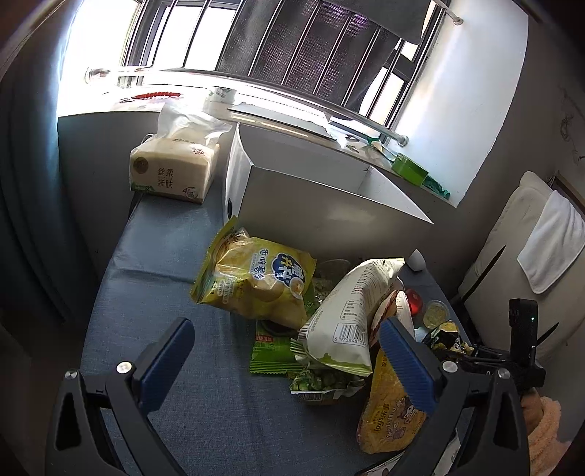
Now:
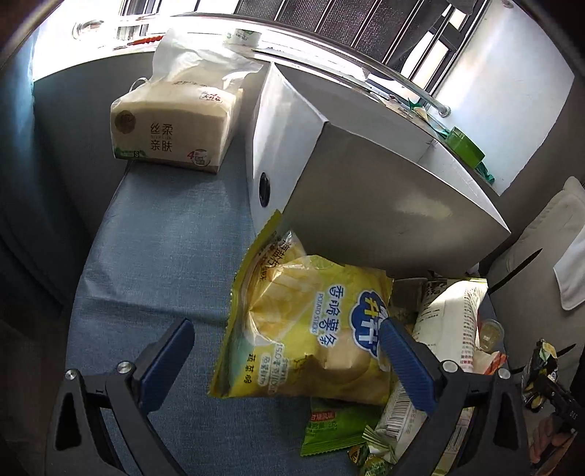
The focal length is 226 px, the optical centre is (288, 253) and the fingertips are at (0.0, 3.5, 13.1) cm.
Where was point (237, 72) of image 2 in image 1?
[215, 132]
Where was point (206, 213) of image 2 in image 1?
[194, 227]
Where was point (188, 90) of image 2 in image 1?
[183, 146]
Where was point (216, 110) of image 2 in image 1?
[201, 161]
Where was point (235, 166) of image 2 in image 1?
[214, 198]
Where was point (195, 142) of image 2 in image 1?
[188, 181]
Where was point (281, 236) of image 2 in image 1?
[237, 230]
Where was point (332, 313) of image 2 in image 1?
[261, 263]
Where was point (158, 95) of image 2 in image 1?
[163, 148]
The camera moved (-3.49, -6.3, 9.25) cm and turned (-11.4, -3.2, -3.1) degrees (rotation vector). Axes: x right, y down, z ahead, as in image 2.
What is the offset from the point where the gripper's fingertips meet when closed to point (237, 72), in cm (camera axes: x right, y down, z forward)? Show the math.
Match in image 1: (215, 132)
Lens distortion: too large to triangulate
Depth ≈ 18.6 cm
Right of the camera ≈ -5.6 cm
Down from the camera ≈ -20.1 cm
Offset = (right, down, depth) − fingertips = (-5.6, -20.1, 18.6) − (0.0, 3.5, 13.1) = (-5.6, -23.6, 5.5) cm
Between the fingers? no
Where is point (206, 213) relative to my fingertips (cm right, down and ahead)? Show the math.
Match in image 1: (194, 227)
Lens distortion: small
With the camera's turn undone = (194, 227) rotated by (11.4, 3.2, 3.1) degrees = (207, 176)
Parallax in y = 176 − 213 = -37 px
Pixels from centre = 176 − 253 = -77 px
Depth = (focal length × move down − pixels from centre × move ahead) / parallax = (226 × (-6.3) − (-77) × 9.25) / (-37) = (-1423.8 − (-712.25)) / (-37) = -711.55 / (-37) = 19.2 cm
Right of the camera ≈ -7.3 cm
Down from the camera ≈ -3.6 cm
Offset = (right, down, depth) − fingertips = (-7.3, -3.6, 19.2) − (0.0, 3.5, 13.1) = (-7.3, -7.1, 6.1) cm
Between the fingers? no
